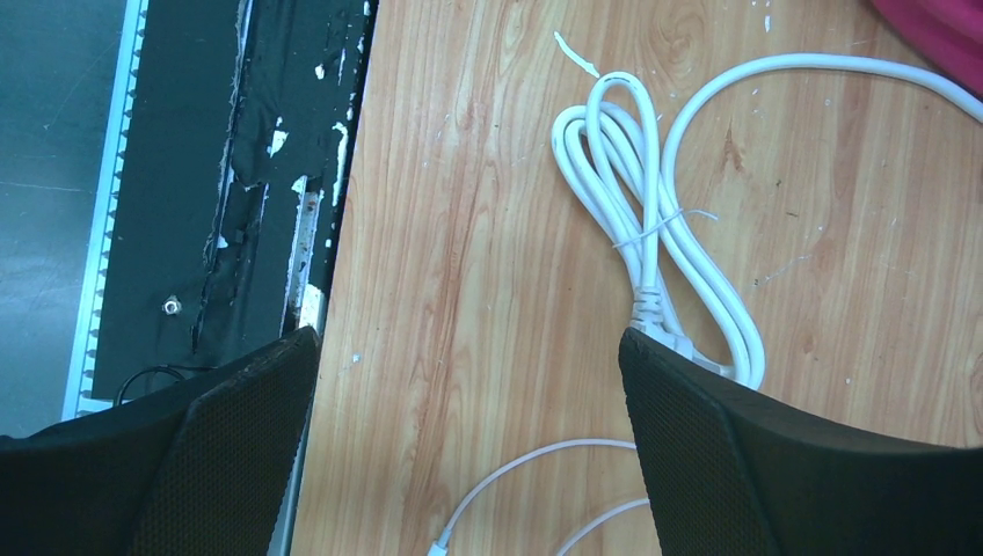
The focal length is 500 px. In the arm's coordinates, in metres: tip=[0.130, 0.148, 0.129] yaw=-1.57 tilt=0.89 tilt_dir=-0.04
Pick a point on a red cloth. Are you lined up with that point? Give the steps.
Red cloth: at (947, 37)
Spot straight below the gripper: (465, 316)
Gap right in the image ≈ 0.241 m
Gap up in the image ≈ 0.141 m
Image right, in the arm's axes = (cos(yaw), sin(yaw)) = (cos(-1.57), sin(-1.57)) = (0.001, -1.000)
Image up, in the arm's axes = (-sin(yaw), cos(yaw)) = (1.000, 0.001)
Move = gap right * image right + gap up * image up = 0.241 * (0.001, -1.000) + 0.141 * (1.000, 0.001) = (0.141, -0.241) m
Goal = tip + move = (0.130, 0.148) + (0.141, -0.241) = (0.271, -0.093) m
Distance to move = sqrt(0.141^2 + (-0.241)^2) = 0.279 m
Lined up (within 0.02 m)? 0.279 >= 0.02, so no
